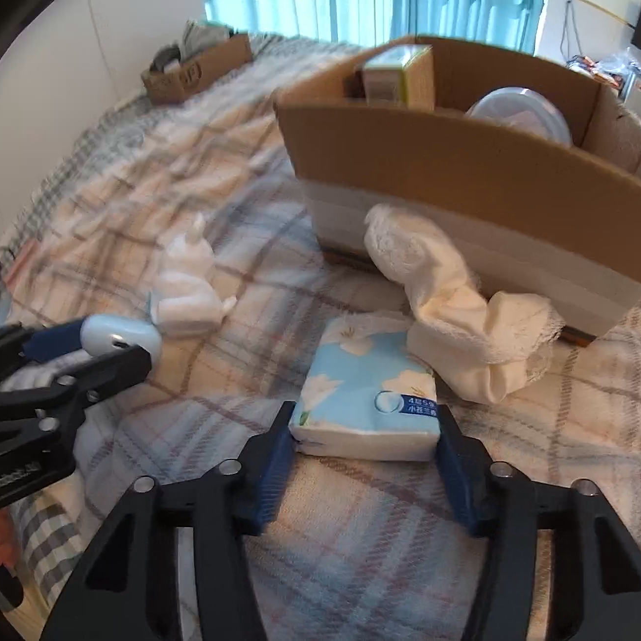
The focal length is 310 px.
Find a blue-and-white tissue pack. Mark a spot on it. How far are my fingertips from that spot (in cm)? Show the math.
Where the fingertips would meet: at (368, 415), depth ≈ 12.9 cm
Blue-and-white tissue pack: at (366, 400), depth ≈ 10.7 cm
Forward = object depth - fingertip depth = 10.7 - 12.9 = -2.2 cm
Right of the fingertips ≈ -0.1 cm
Down from the fingertips ≈ -1.2 cm
Total distance = √(forward² + right² + down²) = √((-2.2)² + (-0.1)² + (-1.2)²) = 2.5 cm
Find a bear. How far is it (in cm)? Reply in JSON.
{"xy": [189, 291], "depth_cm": 14.7}
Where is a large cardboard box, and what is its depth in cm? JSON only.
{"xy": [465, 163], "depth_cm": 9.2}
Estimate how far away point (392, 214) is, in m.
0.11
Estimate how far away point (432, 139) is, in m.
0.09
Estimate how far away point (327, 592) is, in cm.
7.0
